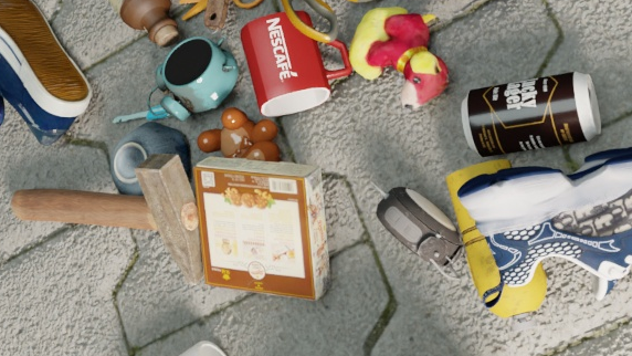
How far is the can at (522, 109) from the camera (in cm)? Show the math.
Endpoints: (463, 126), (598, 105)
Actual size ≈ 14.0 cm
Apparent size = sqrt((598 - 463)^2 + (126 - 105)^2) = 137 px
Focal length ≈ 1010 px
Distance = focal length * actual size / apparent size = 1010 * 14.0 / 137 = 103.2 cm
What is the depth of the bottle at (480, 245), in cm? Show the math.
Endpoints: (473, 164), (521, 314)
Actual size ≈ 15.9 cm
Apparent size = sqrt((521 - 473)^2 + (314 - 164)^2) = 157 px
Distance = focal length * actual size / apparent size = 1010 * 15.9 / 157 = 102.3 cm
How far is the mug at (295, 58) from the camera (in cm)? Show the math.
Endpoints: (277, 11), (304, 111)
Actual size ≈ 11.8 cm
Apparent size = sqrt((304 - 277)^2 + (111 - 11)^2) = 104 px
Distance = focal length * actual size / apparent size = 1010 * 11.8 / 104 = 114.6 cm
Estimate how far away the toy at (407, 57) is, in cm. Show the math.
Endpoints: (404, 9), (404, 106)
Actual size ≈ 10.8 cm
Apparent size = 106 - 9 = 97 px
Distance = focal length * actual size / apparent size = 1010 * 10.8 / 97 = 112.5 cm
